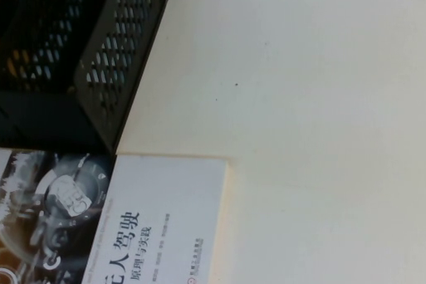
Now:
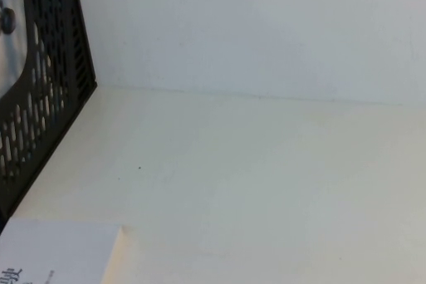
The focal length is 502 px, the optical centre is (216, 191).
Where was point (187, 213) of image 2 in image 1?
[294, 140]
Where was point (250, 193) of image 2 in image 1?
[362, 110]
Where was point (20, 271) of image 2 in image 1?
[137, 215]
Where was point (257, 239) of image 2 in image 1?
[373, 169]
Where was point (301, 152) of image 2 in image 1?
[420, 50]
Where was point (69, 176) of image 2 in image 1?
[165, 98]
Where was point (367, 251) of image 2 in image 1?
out of view
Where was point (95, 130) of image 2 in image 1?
[183, 37]
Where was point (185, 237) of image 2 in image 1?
[294, 169]
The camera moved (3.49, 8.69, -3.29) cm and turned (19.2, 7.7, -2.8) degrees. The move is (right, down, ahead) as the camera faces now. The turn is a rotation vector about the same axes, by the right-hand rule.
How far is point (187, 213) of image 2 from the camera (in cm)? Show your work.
Match in image 1: (294, 140)
Lens distortion: small
Corrected for the turn = (294, 140) rotated by (-19.2, -7.7, 2.8) degrees = (225, 313)
Disparity in y = 313 − 213 = 100 px
Pixels from centre = 313 − 191 = 122 px
Depth = (focal length × move down − pixels from centre × move ahead) ÷ disparity = (502 × 8.69 − 122 × (-3.29)) ÷ 100 = (4362.38 − (-401.38)) ÷ 100 = 4763.76 ÷ 100 = 47.6 cm
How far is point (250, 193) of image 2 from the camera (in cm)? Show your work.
Match in image 1: (362, 110)
Lens distortion: small
Corrected for the turn = (362, 110) rotated by (-19.2, -7.7, 2.8) degrees = (291, 285)
Disparity in y = 285 − 193 = 92 px
Pixels from centre = 285 − 191 = 94 px
Depth = (focal length × move down − pixels from centre × move ahead) ÷ disparity = (502 × 8.69 − 94 × (-3.29)) ÷ 92 = (4362.38 − (-309.26)) ÷ 92 = 4671.64 ÷ 92 = 50.8 cm
